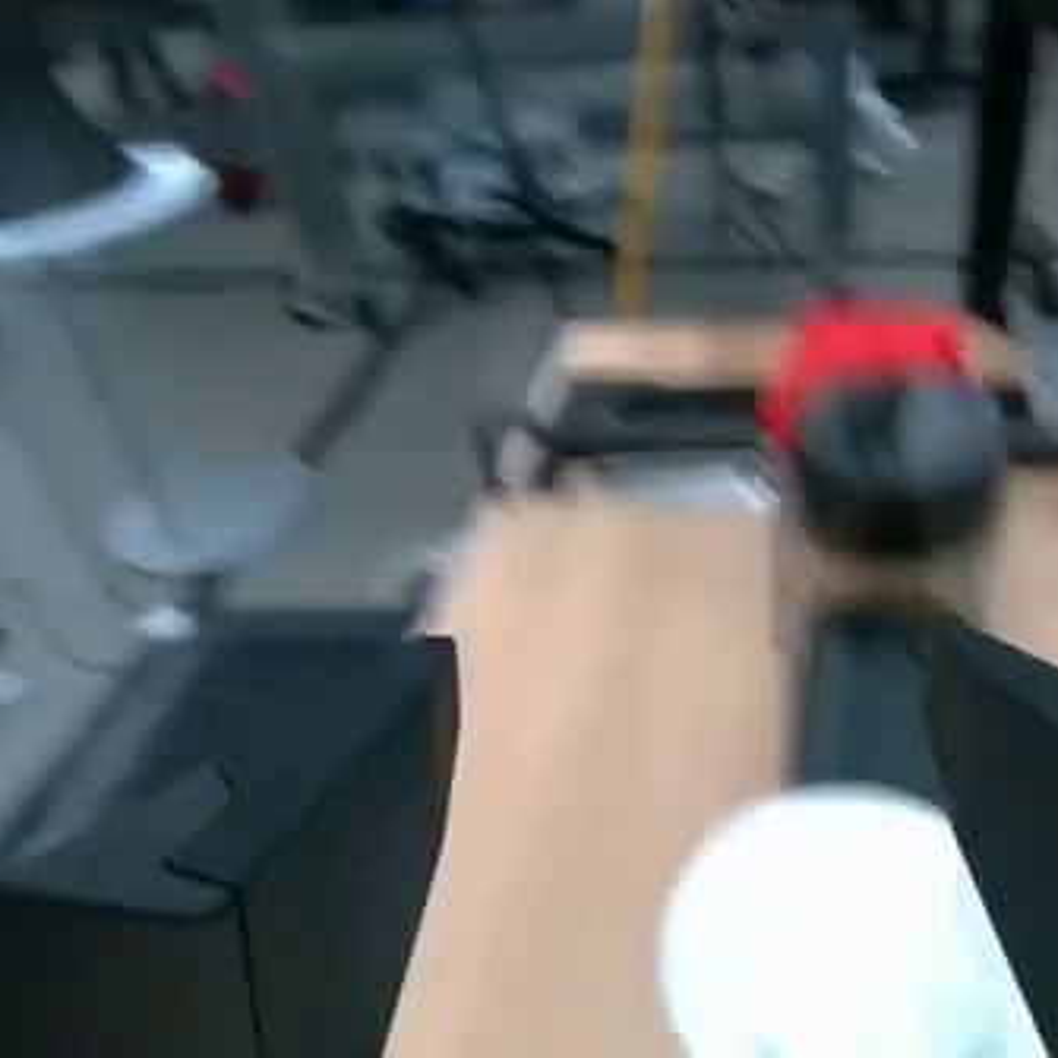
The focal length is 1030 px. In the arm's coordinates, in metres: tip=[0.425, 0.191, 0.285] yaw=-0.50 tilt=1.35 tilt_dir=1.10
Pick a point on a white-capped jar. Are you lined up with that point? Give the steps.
White-capped jar: at (825, 917)
Where the gripper would land, going straight down: (731, 876)
Gap right in the picture ≈ 0.010 m
Gap up in the picture ≈ -0.006 m
Picture right, in the arm's axes = (cos(yaw), sin(yaw)) = (cos(-0.50), sin(-0.50)) = (0.878, -0.479)
Picture up, in the arm's axes = (-sin(yaw), cos(yaw)) = (0.479, 0.878)
Move = gap right × picture right + gap up × picture up = 0.010 × (0.878, -0.479) + (-0.006) × (0.479, 0.878) = (0.006, -0.010) m
Goal = tip + move = (0.425, 0.191) + (0.006, -0.010) = (0.431, 0.181) m
Distance to move = √(0.006² + (-0.010)²) = 0.012 m
Lined up (within 0.02 m)? 0.012 < 0.02, so yes
